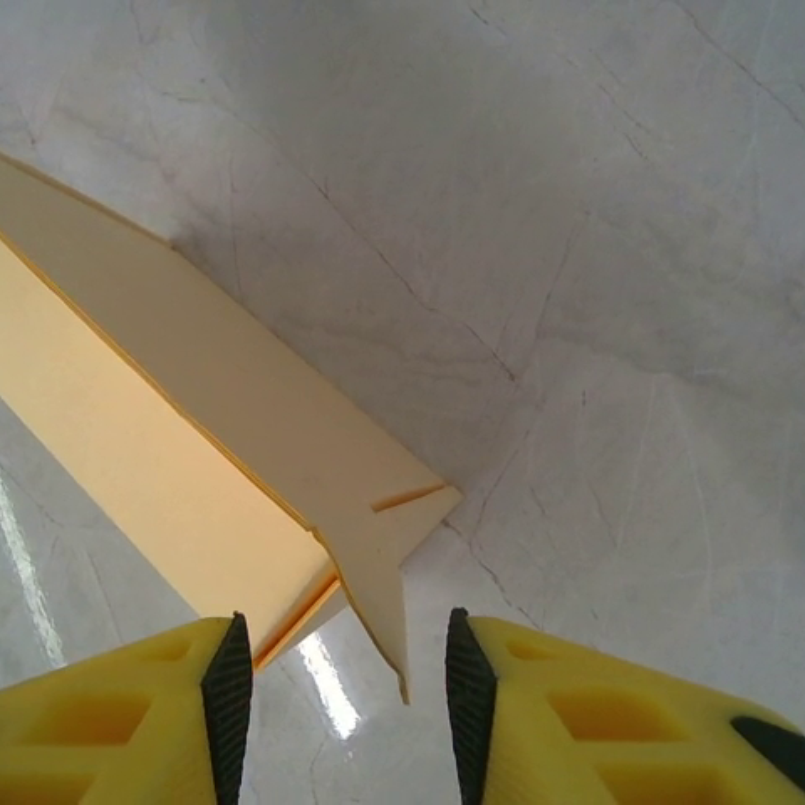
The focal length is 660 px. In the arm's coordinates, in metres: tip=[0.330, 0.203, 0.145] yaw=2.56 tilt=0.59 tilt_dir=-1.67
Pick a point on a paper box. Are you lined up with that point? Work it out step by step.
Paper box: pixel (265, 545)
Where the gripper would land: (466, 528)
Error right in the image ≈ -0.028 m
Error up in the image ≈ 0.009 m (as if seen from straight overhead; perspective puts the point's pixel below the landing spot)
Image right, in the arm's axes = (cos(yaw), sin(yaw)) = (cos(2.56), sin(2.56)) = (-0.836, 0.549)
Image up, in the arm's axes = (-sin(yaw), cos(yaw)) = (-0.549, -0.836)
Move = error right × image right + error up × image up = -0.028 × (-0.836, 0.549) + 0.009 × (-0.549, -0.836) = (0.018, -0.023) m
Goal = tip + move = (0.330, 0.203) + (0.018, -0.023) = (0.348, 0.180) m
Length of the move = √(0.018² + (-0.023)²) = 0.029 m
Lined up (within 0.02 m)? 0.029 ≥ 0.02, so no
